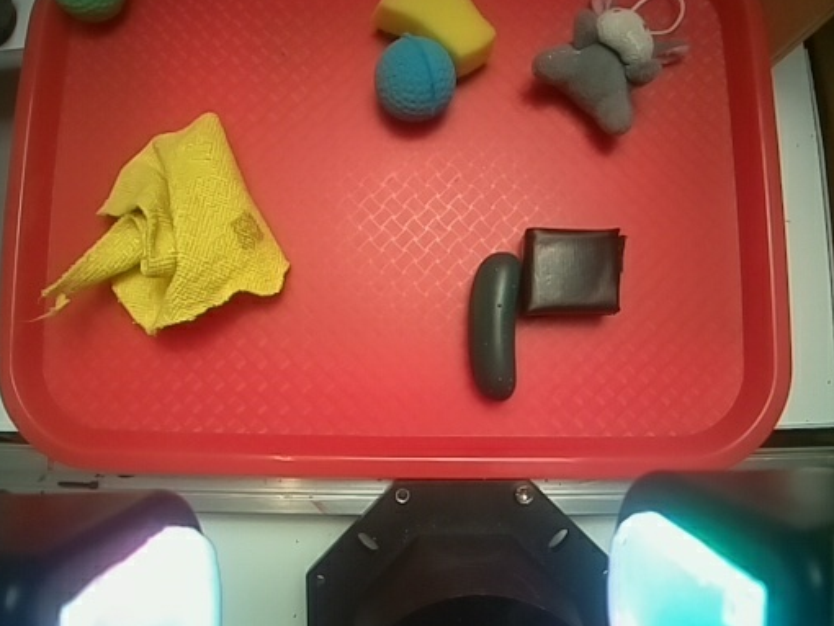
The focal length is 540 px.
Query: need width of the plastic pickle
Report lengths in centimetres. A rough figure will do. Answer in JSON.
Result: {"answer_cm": 2}
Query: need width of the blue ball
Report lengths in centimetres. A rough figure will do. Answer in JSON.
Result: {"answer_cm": 4}
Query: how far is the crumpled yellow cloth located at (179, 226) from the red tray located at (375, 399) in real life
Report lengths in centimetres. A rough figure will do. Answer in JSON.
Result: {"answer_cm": 13}
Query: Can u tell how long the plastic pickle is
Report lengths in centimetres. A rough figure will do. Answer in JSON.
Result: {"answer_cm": 7}
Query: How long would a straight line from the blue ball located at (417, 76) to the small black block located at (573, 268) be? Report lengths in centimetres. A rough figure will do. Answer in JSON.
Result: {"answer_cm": 12}
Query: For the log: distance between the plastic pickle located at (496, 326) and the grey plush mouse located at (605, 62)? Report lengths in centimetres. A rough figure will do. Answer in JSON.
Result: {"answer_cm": 14}
